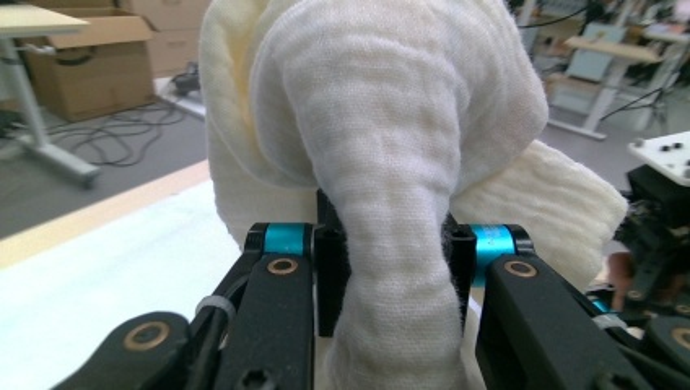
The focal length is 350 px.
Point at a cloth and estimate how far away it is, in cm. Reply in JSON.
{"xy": [375, 101], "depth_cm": 7.2}
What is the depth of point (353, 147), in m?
0.071
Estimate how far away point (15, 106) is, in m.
1.584
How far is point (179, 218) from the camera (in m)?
0.404
